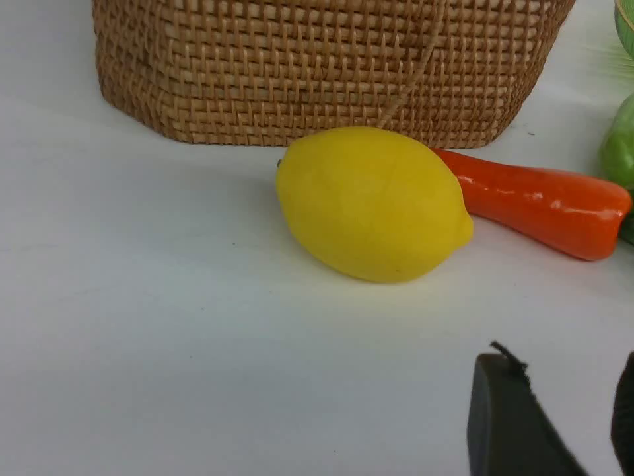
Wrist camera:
- the depth at point x=522, y=129? Round it. Tell me briefly.
- The distance between the lens and point x=522, y=129 is 0.41 meters.
- Between point x=263, y=46 and the lemon @ x=372, y=201, what's closest to the camera? Tell me briefly.
- Between point x=263, y=46 and the lemon @ x=372, y=201, the one closer to the camera is the lemon @ x=372, y=201.
- How far from the camera would you say the basket @ x=307, y=65 is? Round it. Tell me briefly.
- The camera is separated from the basket @ x=307, y=65 by 0.29 meters.
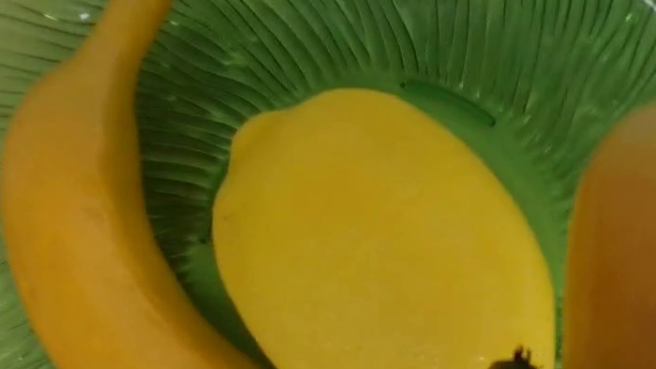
- the depth at point x=582, y=94? Round it. Tell me briefly.
- The distance between the lens and point x=582, y=94 is 0.21 meters.
- Between point x=110, y=208 and point x=356, y=54, what's closest to the camera? Tell me briefly.
- Between point x=110, y=208 and point x=356, y=54, the one closer to the camera is point x=110, y=208.
- How far from the camera would you say point x=556, y=47 is? Round it. Tell me briefly.
- The camera is separated from point x=556, y=47 by 0.21 meters.
